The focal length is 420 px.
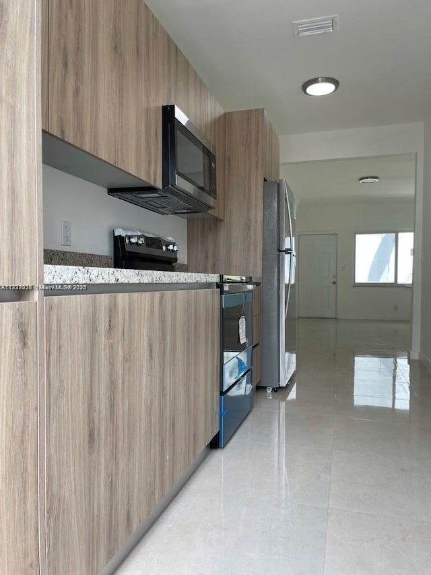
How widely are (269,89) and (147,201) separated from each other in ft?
6.95

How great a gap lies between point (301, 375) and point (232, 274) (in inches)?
52.8

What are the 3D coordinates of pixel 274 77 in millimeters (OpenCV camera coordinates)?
(521, -1857, 3713)

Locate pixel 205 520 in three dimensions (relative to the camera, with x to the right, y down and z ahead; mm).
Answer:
(-37, 887, 1599)

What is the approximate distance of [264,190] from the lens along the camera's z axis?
344 cm

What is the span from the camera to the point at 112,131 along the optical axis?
1677 mm

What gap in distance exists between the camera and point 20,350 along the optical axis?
33.0 inches

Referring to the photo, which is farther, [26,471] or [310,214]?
[310,214]

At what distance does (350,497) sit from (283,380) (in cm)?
171

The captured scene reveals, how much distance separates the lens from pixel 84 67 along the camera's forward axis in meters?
1.47

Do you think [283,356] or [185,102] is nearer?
[185,102]

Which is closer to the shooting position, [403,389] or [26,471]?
[26,471]

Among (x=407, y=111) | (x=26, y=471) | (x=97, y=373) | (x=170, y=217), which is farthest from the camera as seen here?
(x=407, y=111)

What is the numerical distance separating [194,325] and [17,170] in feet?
3.77

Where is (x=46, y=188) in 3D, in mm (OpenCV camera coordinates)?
(-770, -450, 1910)

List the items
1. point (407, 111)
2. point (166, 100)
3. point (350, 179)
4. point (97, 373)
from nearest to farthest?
point (97, 373) → point (166, 100) → point (407, 111) → point (350, 179)

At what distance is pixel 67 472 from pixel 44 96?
3.50 feet

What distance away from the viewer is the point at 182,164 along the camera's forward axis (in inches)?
91.2

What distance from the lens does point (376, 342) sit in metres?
6.33

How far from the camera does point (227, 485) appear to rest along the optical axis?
6.16 feet

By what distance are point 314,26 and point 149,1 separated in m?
1.13

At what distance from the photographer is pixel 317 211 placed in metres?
10.0

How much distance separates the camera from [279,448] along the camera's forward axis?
7.52 feet
